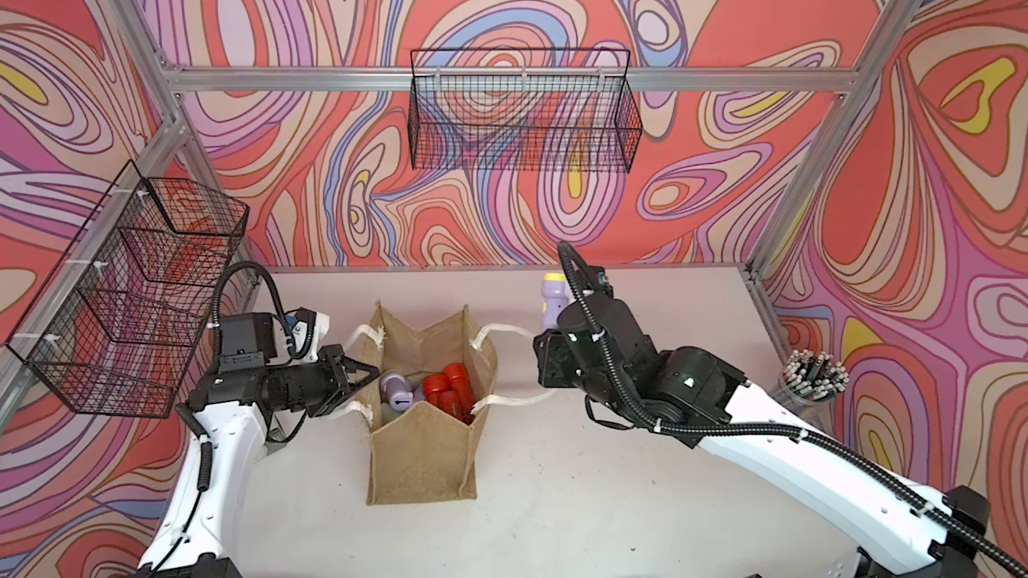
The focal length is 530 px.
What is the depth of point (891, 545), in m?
0.418
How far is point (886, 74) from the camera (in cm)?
87.3
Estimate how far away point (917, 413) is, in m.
0.801
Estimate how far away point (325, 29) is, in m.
0.867
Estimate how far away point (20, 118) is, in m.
0.646
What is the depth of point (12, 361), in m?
0.608
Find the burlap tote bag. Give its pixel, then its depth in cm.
(430, 454), 81.3 cm
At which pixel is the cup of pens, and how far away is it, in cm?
(813, 374), 86.4 cm
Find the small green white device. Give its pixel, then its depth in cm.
(267, 448), 91.5 cm
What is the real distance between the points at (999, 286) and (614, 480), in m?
0.586
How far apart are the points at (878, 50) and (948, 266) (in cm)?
37.7
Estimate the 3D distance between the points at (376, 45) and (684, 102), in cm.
55.9
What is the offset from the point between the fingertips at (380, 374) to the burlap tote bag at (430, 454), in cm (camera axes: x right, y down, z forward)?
7.3, 12.7, 2.4
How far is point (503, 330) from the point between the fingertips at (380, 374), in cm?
20.0
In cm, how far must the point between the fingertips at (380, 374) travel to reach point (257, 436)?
25.2
